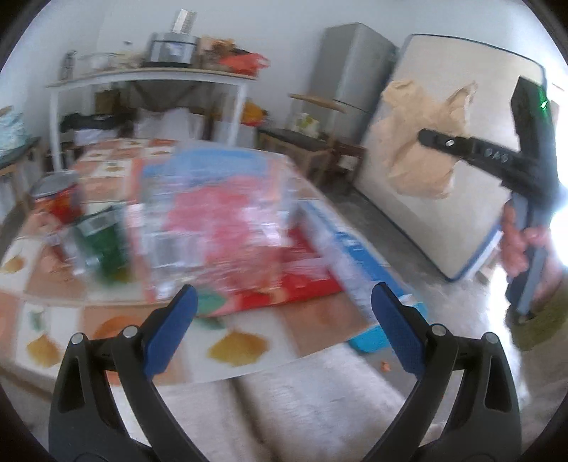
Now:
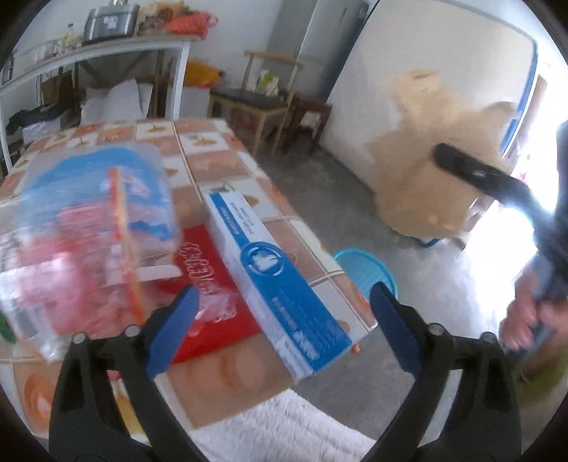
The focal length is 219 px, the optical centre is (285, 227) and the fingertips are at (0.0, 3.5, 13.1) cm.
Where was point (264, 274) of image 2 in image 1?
[352, 248]
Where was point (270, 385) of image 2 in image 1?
[354, 325]
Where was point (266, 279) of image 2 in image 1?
[352, 251]
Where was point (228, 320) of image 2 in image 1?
[323, 280]
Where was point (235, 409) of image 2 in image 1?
[330, 341]
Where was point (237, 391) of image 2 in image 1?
[332, 328]
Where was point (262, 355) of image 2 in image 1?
[347, 306]
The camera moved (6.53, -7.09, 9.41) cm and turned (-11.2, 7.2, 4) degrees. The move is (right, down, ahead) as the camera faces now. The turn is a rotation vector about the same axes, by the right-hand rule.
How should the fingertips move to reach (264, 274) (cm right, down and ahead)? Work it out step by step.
In image 1: (352, 248)
Lens distortion: small
Corrected for the turn = (352, 248) rotated by (11.2, -7.2, -4) degrees = (323, 201)
Parallax in y = 201 - 274 = -73 px
Pixels from centre = 201 - 227 = -26 px
Depth = (focal length * move down - pixels from centre * move ahead) / parallax = (219 * (-7.09) - (-26) * 9.41) / (-73) = (-1552.71 - (-244.66)) / (-73) = -1308.05 / (-73) = 17.9 cm
Right of the camera = (x - centre x) * depth / focal length = (264 - 285) * 17.9 / 219 = -1.7 cm
Down from the camera = (y - centre y) * depth / focal length = (274 - 227) * 17.9 / 219 = 3.8 cm
From the fingertips = (right, down, depth) - fingertips = (-1.7, 3.8, 17.9) - (0.0, 3.5, 13.1) = (-1.7, 0.3, 4.8) cm
Would the fingertips close on that exact spot? no
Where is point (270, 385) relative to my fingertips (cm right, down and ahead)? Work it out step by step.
In image 1: (354, 325)
Lens distortion: too large to triangulate
Depth ~ 14.7 cm
Right of the camera ~ -1.2 cm
Down from the camera ~ 13.1 cm
From the fingertips = (right, down, depth) - fingertips = (-1.2, 13.1, 14.7) - (0.0, 3.5, 13.1) = (-1.2, 9.6, 1.6) cm
Would the fingertips close on that exact spot? no
